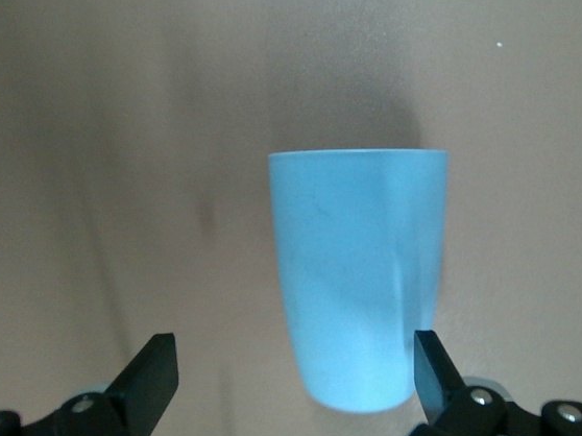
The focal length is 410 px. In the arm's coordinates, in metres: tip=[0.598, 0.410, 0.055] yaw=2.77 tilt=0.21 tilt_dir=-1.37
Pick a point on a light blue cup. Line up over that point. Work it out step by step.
Light blue cup: pixel (360, 213)
Going straight down, the gripper lands at: (297, 336)
Error right in the picture ≈ 0.027 m
Error up in the picture ≈ 0.050 m
Picture right, in the arm's axes = (cos(yaw), sin(yaw)) = (cos(2.77), sin(2.77)) = (-0.932, 0.363)
Picture up, in the arm's axes = (-sin(yaw), cos(yaw)) = (-0.363, -0.932)
Move = error right × picture right + error up × picture up = 0.027 × (-0.932, 0.363) + 0.050 × (-0.363, -0.932) = (-0.043, -0.037) m
Goal = tip + move = (0.598, 0.410) + (-0.043, -0.037) = (0.555, 0.373) m
Distance to move = √((-0.043)² + (-0.037)²) = 0.057 m
Lined up already (within 0.02 m)? 0.057 ≥ 0.02, so no
